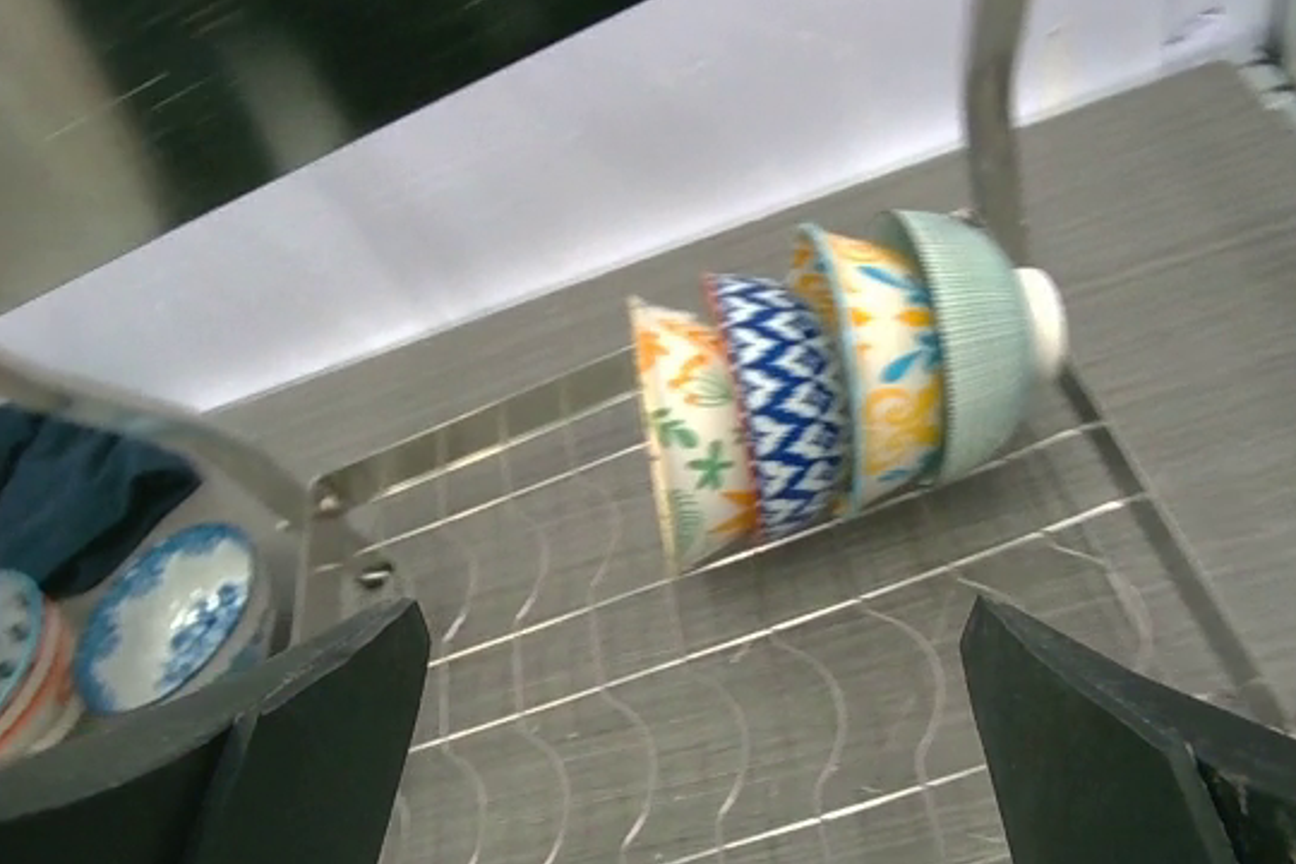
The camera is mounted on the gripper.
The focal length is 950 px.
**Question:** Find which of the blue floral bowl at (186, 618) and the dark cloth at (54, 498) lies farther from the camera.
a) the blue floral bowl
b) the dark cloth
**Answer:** b

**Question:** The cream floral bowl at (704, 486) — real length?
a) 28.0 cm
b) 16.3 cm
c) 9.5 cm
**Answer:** c

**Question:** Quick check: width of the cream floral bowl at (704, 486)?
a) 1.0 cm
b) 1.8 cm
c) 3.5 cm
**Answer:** c

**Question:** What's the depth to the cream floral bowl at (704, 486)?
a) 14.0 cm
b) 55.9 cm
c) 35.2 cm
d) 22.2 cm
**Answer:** c

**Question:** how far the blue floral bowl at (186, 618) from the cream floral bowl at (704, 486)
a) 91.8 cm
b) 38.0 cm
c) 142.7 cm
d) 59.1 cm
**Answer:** b

